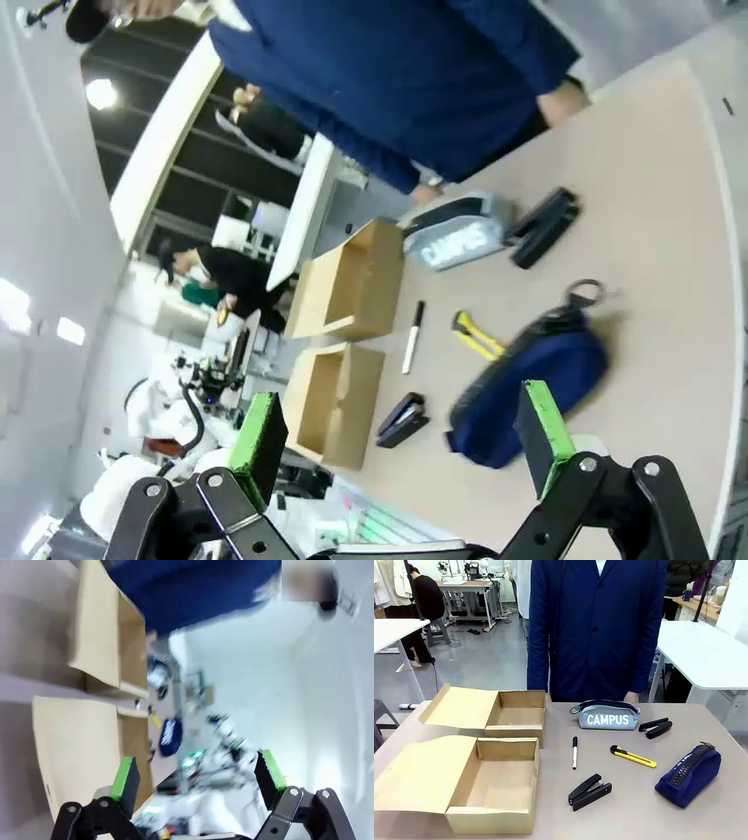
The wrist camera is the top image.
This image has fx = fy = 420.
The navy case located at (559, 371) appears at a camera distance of 0.386 m.
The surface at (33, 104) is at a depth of 1.783 m.
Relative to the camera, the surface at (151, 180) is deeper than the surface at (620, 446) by 5.183 m.
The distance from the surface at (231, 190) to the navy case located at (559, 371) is 6.428 m.
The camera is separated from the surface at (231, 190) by 6.153 m.
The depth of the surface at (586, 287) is 0.451 m.
